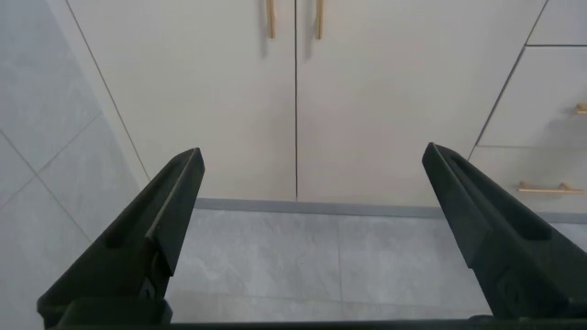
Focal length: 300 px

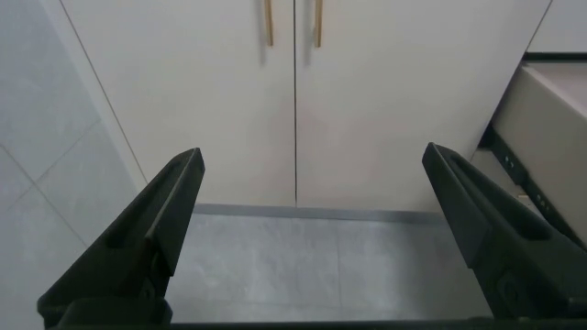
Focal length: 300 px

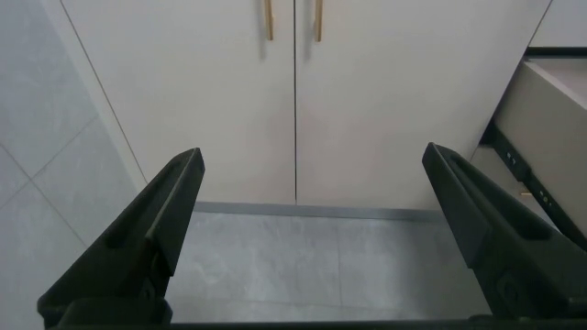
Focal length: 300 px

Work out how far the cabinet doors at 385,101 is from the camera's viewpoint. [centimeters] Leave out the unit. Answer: 59.0
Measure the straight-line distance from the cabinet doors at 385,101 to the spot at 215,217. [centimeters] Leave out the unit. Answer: 60.9
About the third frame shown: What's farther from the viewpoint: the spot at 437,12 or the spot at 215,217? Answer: spot at 215,217
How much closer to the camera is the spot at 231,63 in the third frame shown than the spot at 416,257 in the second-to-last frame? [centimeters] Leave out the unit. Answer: 26.9
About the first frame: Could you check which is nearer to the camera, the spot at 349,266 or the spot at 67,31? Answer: spot at 67,31
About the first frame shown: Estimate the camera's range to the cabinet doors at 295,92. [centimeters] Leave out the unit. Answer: 60.2
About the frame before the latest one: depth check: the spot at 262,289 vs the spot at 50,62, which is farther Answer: spot at 262,289
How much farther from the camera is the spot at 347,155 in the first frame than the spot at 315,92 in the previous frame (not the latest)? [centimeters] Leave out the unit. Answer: 12.1
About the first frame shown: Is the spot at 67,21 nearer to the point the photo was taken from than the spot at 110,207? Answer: Yes.
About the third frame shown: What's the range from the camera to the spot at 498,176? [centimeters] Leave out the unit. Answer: 68.1
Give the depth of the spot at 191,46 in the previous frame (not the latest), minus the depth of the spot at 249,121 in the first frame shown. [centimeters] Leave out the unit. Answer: -12.2
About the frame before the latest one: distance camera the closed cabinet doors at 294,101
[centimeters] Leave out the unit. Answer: 60.2
